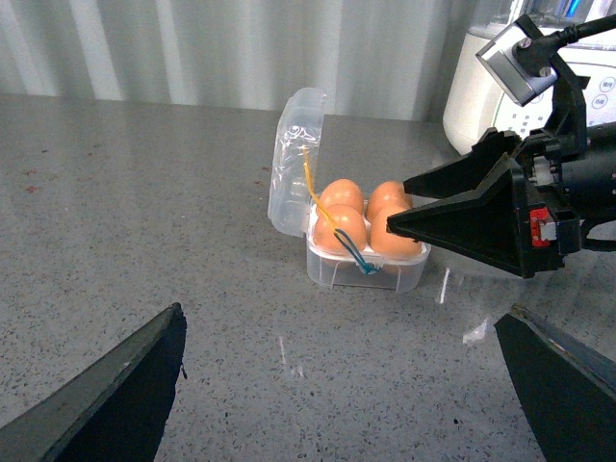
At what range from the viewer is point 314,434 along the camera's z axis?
0.209 meters

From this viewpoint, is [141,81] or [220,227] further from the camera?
[141,81]

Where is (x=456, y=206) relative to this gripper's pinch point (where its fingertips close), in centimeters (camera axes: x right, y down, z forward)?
(7.4, -3.8, 11.1)

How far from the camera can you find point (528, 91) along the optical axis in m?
0.209

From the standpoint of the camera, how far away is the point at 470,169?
27.7cm

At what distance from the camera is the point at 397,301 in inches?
11.87

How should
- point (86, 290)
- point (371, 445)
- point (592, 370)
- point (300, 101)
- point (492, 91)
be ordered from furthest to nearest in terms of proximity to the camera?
1. point (492, 91)
2. point (86, 290)
3. point (300, 101)
4. point (371, 445)
5. point (592, 370)

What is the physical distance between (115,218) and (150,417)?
349 millimetres

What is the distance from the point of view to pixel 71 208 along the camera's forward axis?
39.9 cm

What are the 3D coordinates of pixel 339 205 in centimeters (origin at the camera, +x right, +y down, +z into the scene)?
(2.6, -2.5, 30.9)

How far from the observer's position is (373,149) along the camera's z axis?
597 millimetres

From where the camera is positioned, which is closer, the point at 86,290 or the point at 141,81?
the point at 86,290

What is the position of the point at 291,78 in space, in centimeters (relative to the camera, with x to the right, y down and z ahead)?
(-3.1, -29.9, 72.2)

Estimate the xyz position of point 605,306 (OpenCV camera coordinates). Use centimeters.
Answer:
(24.3, 5.7, 30.9)

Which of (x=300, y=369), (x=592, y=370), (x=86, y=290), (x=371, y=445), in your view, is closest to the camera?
(x=592, y=370)

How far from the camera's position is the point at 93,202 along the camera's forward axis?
0.413m

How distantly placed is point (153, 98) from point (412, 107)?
508 mm

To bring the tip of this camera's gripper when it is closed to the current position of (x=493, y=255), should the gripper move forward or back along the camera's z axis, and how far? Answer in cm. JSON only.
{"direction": "forward", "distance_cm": 11.3}

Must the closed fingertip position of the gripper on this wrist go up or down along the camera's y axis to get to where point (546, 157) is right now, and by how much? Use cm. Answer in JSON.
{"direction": "up", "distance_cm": 6.4}

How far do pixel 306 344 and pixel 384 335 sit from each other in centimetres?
5.6

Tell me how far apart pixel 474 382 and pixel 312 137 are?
0.631 feet

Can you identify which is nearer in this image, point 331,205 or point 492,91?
point 331,205

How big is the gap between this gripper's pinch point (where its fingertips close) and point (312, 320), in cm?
18.3

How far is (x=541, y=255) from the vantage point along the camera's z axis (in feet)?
0.645

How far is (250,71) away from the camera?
2.364 ft

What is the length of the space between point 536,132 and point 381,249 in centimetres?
12.7
